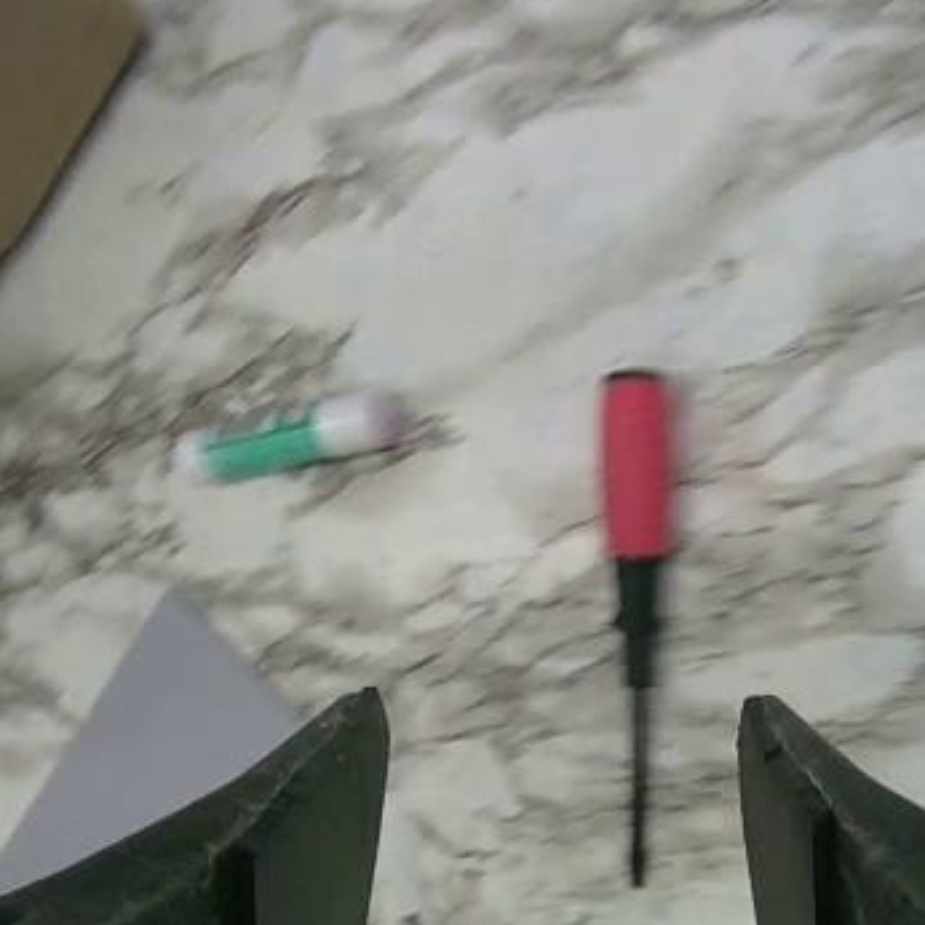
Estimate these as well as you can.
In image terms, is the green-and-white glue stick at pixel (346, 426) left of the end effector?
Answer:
Yes.
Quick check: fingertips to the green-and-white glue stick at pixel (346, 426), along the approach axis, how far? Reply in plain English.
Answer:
For the fingertips to be even with the green-and-white glue stick at pixel (346, 426), the arm must advance 18.4 cm.
